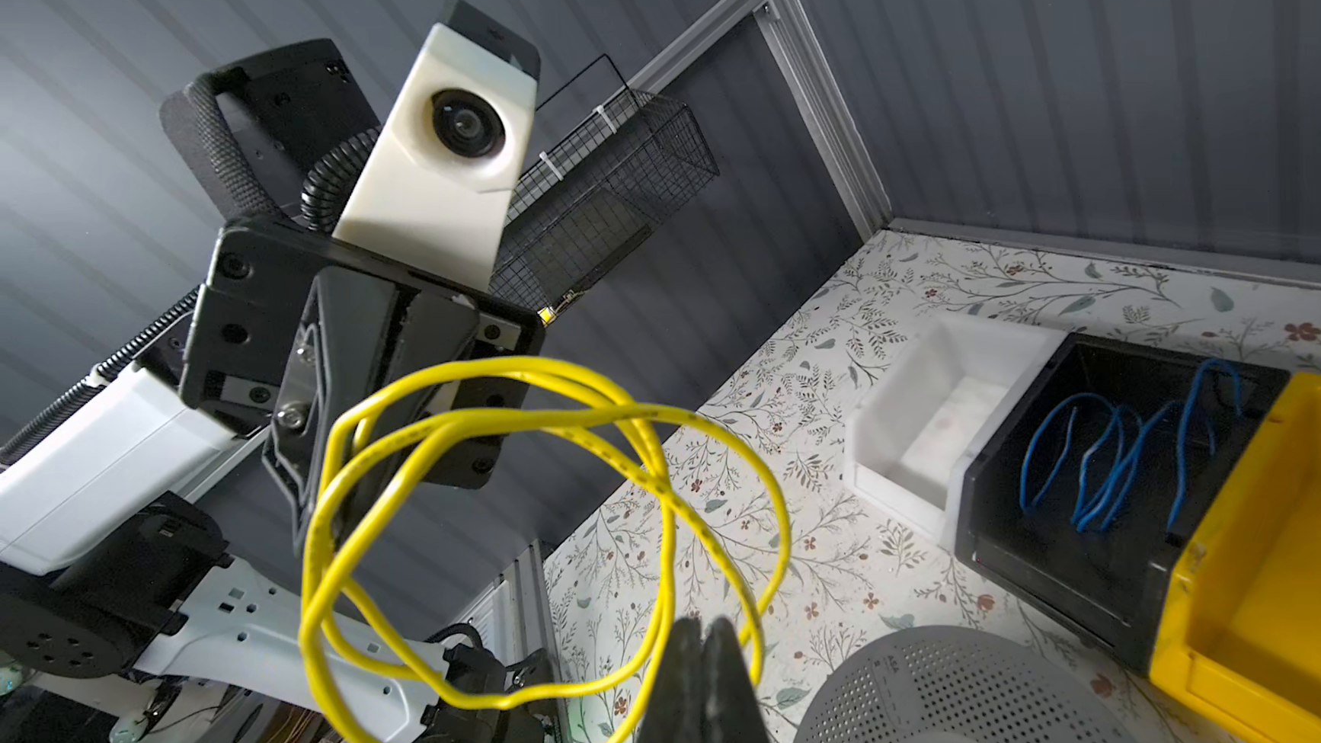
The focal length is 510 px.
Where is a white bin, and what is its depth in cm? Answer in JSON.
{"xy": [935, 417], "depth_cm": 51.2}
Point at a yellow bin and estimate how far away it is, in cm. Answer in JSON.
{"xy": [1304, 581], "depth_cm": 29.1}
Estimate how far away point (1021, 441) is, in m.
0.38
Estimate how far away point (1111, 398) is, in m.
0.39
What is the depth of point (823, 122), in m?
0.77
